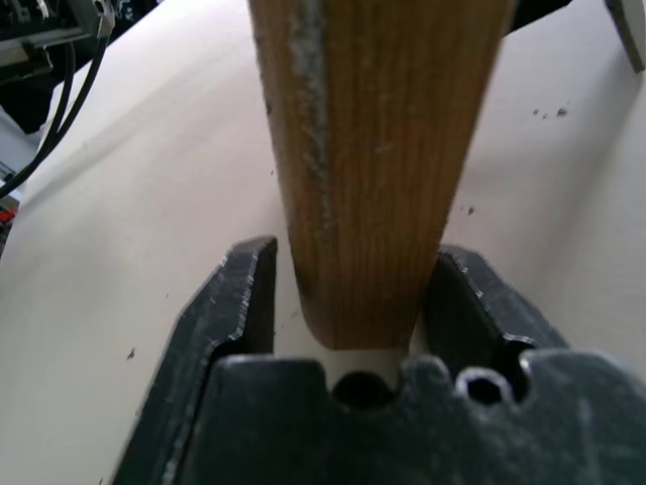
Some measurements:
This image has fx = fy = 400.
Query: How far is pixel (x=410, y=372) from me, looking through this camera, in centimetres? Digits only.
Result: 6.1
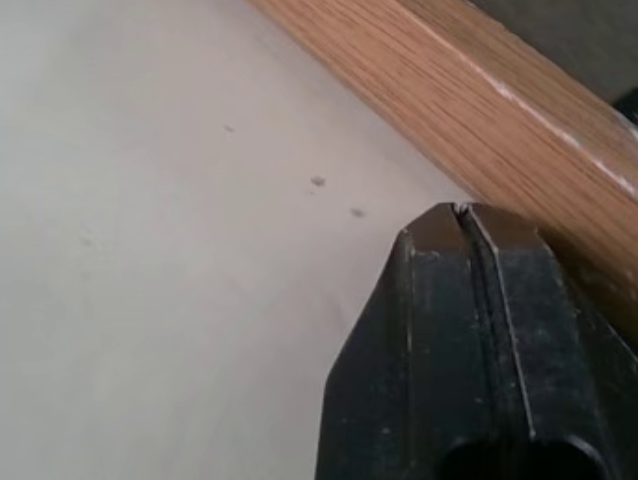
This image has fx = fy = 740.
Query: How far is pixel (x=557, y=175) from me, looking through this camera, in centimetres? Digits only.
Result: 8.6
